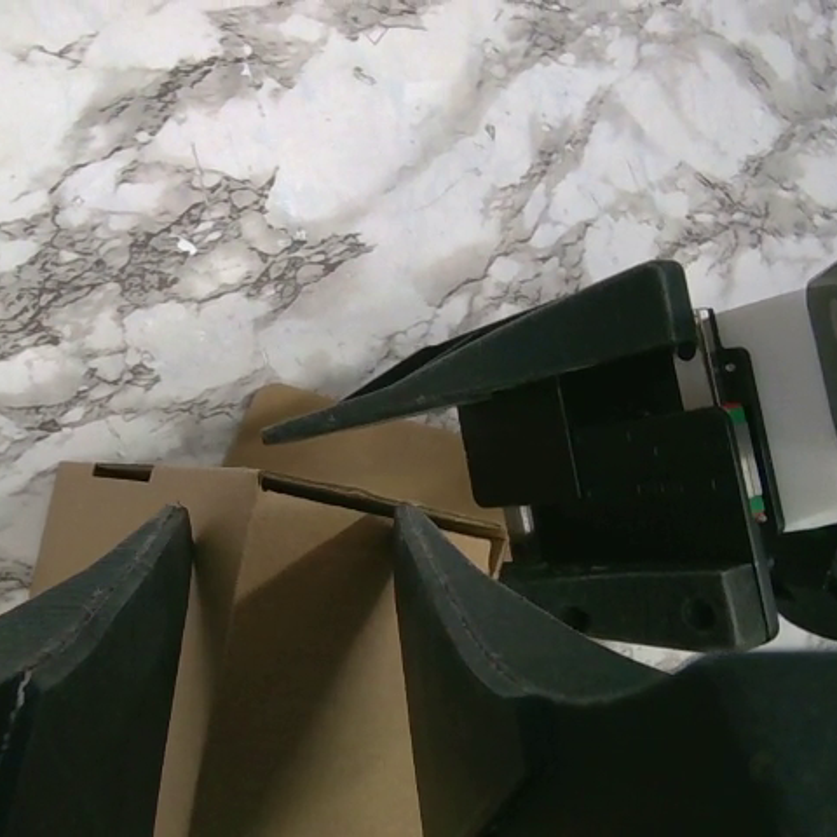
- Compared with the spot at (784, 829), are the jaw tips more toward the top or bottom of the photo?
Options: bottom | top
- top
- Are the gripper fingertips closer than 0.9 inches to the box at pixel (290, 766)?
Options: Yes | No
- No
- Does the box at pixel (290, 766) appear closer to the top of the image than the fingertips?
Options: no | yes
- no
